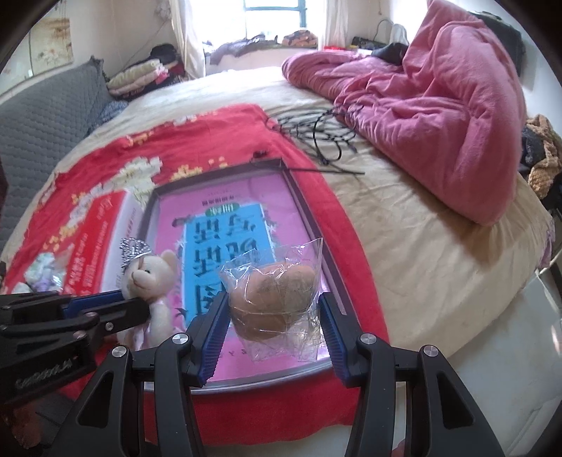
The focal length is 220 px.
[request] Range to the spot at pixel <383, 186>? No need to be exact. Reply in plain English.
[reply] The spot at pixel <383, 186> appears at a camera distance of 336 mm.
[request] What's farther from the viewpoint: the beige bed at <415, 246> or the bear at <151, 281>? Reply in plain English.
[reply] For the beige bed at <415, 246> versus the bear at <151, 281>, the deeper object is the beige bed.
[request] For this image, determine the depth of the tray at <306, 207>. No need to be exact. Reply in plain English.
[reply] The photo places the tray at <306, 207> at a depth of 268 mm.
[request] I want to know how far the spot at pixel <407, 217> is from the camera. No need to be exact. Reply in plain English.
[reply] In camera coordinates, the spot at pixel <407, 217> has a depth of 291 mm.
[request] Is the spot at pixel <181, 227> in excess of 130 mm from the lens?
[reply] Yes.
[request] Which is nearer in depth, the spot at pixel <346, 187> or the spot at pixel <354, 229>? Reply in plain English.
[reply] Out of the spot at pixel <346, 187> and the spot at pixel <354, 229>, closest to the camera is the spot at pixel <354, 229>.
